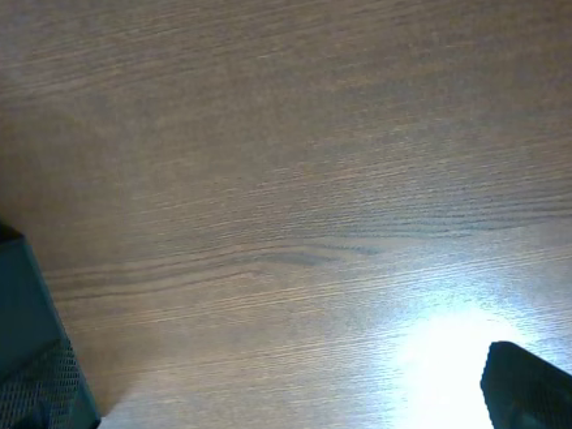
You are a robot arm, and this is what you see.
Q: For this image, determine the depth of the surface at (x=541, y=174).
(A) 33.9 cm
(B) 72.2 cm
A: A
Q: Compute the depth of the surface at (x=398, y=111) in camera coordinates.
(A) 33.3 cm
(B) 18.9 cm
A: A
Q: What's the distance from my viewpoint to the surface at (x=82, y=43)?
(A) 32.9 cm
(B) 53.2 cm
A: A
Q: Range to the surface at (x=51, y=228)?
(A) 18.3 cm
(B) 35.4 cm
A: B
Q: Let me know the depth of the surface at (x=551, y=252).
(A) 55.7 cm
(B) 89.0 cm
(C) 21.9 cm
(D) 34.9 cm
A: D
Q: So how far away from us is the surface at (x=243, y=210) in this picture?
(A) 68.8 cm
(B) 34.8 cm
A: B
